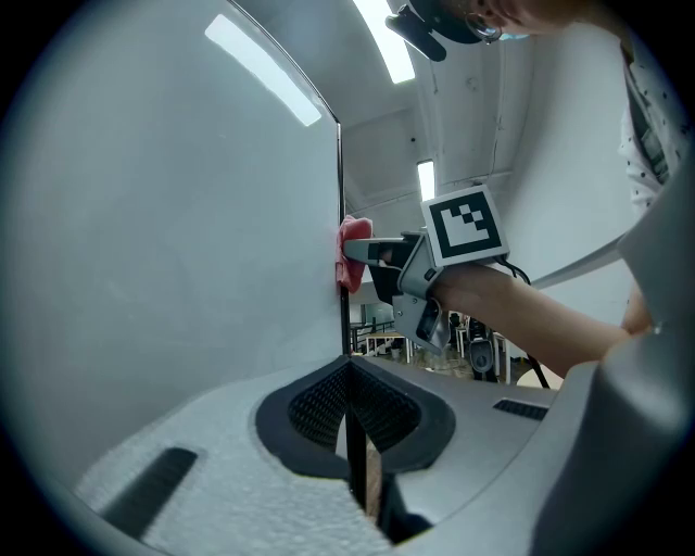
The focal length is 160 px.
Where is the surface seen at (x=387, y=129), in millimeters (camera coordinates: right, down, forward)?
(524, -1875, 1689)

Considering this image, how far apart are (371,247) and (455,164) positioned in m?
2.971

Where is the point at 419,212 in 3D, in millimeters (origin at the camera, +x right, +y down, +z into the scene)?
(1579, -1345, 3264)

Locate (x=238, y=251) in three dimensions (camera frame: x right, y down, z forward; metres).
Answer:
(-0.083, -0.018, 0.113)

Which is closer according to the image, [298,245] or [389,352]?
[298,245]

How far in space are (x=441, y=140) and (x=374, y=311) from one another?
17.527ft

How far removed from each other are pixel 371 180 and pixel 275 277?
298.6 cm

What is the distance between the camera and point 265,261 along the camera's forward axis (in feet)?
0.441

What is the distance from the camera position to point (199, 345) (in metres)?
0.077

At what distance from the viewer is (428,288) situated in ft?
0.452

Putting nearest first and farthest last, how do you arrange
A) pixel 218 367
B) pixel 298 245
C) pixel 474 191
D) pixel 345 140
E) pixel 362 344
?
pixel 218 367 < pixel 474 191 < pixel 298 245 < pixel 345 140 < pixel 362 344

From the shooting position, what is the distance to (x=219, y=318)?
0.093 meters

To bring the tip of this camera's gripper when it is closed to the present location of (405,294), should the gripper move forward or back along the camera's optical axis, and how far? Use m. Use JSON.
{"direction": "forward", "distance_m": 0.062}

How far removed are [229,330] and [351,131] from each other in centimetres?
251.9

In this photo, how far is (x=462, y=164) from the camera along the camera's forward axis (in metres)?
1.965

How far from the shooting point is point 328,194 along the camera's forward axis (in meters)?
0.249

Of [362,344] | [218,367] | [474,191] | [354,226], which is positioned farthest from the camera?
[362,344]

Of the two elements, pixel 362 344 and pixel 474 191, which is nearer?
pixel 474 191

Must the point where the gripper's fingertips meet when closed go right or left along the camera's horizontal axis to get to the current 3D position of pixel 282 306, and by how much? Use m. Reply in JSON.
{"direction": "left", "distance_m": 0.066}

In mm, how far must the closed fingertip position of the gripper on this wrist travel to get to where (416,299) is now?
88

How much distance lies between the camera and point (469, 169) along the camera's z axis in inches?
79.73

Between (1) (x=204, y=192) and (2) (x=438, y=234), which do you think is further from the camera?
(2) (x=438, y=234)

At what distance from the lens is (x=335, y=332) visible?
204mm

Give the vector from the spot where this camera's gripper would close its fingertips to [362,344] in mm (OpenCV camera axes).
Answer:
(428, 1937, 4298)

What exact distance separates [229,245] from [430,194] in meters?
2.554

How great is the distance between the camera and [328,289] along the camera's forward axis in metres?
0.209

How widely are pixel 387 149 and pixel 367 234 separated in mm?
2528
